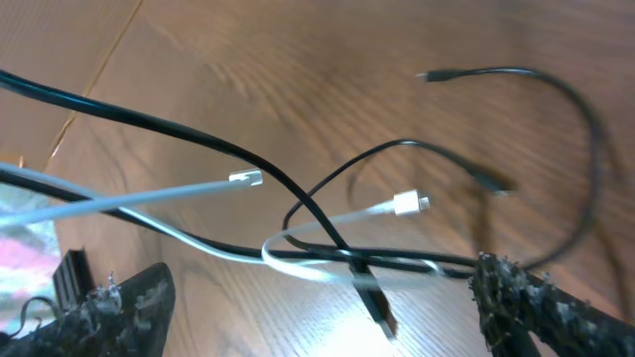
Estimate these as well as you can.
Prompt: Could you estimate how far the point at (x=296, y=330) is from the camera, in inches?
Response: Around 11 inches.

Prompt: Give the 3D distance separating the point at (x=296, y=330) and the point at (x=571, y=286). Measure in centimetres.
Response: approx 21 centimetres

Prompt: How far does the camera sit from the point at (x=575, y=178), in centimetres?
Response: Roughly 21 centimetres from the viewpoint.

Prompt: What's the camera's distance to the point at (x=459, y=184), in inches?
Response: Maybe 10 inches.

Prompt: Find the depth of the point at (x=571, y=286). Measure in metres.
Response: About 0.20 metres.

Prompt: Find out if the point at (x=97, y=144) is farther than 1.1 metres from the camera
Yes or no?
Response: no

